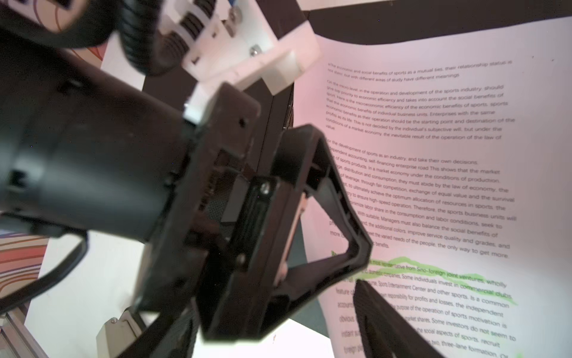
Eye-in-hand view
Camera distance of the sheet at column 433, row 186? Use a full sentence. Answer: The distance from the camera to the sheet at column 433, row 186 is 6.5 inches.
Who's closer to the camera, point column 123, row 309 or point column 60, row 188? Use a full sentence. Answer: Between point column 123, row 309 and point column 60, row 188, the one that comes first in depth is point column 60, row 188.
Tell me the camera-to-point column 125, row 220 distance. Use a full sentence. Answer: In camera coordinates, point column 125, row 220 has a depth of 2.8 inches.
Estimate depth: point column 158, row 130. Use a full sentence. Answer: The range from the camera to point column 158, row 130 is 2.9 inches.
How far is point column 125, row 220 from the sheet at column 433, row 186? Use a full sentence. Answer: The estimated distance from the sheet at column 433, row 186 to point column 125, row 220 is 8.2 inches.
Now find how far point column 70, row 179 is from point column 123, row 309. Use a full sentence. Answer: The direct distance between point column 123, row 309 and point column 70, row 179 works out to 12.3 inches.
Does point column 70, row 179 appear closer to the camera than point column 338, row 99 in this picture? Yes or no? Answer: yes
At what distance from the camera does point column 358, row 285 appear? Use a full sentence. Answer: The estimated depth of point column 358, row 285 from the camera is 3.5 inches.
